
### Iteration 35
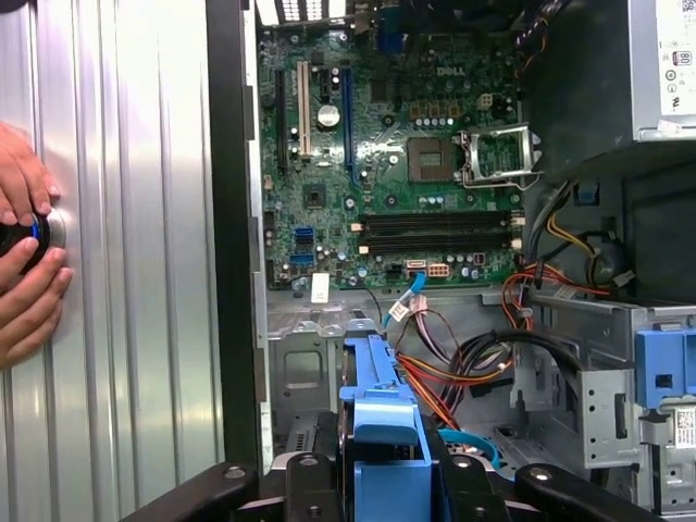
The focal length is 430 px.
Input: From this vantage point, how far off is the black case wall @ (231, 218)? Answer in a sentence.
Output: The photo places the black case wall @ (231, 218) at a depth of 9.5 in.

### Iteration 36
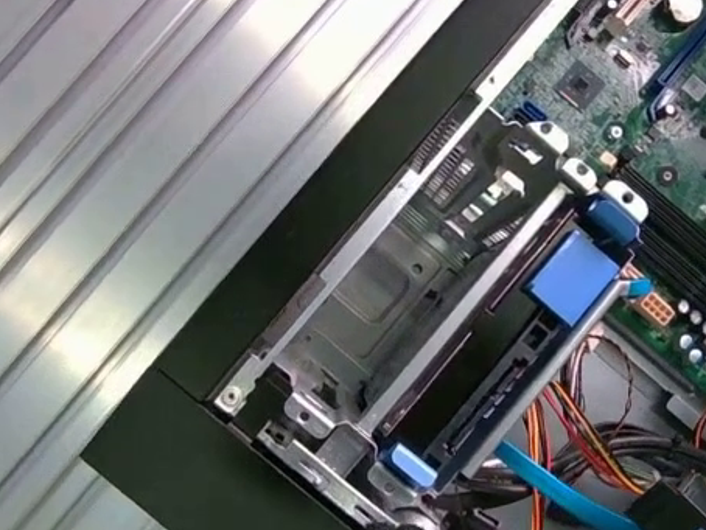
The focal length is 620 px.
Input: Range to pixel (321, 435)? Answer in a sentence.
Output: Looking through the camera, pixel (321, 435) is about 7.8 in away.
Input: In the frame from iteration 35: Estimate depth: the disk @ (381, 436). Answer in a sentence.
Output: The distance between the lens and the disk @ (381, 436) is 4.6 in.
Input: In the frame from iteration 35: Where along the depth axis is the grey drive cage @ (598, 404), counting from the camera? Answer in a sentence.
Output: From the lens, the grey drive cage @ (598, 404) is about 10.4 in away.
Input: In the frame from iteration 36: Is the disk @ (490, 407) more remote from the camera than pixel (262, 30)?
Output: no
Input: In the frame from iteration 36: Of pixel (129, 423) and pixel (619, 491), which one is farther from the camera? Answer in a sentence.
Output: Comparing pixel (619, 491) with pixel (129, 423), the object at greater depth is pixel (619, 491).
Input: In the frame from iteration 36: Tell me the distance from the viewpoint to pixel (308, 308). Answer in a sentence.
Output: Pixel (308, 308) is at a depth of 7.5 in.
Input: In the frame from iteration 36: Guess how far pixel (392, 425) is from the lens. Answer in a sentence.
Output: Pixel (392, 425) appears at a camera distance of 8.0 in.
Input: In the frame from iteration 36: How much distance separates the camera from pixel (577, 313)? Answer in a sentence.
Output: The estimated depth of pixel (577, 313) from the camera is 8.1 in.
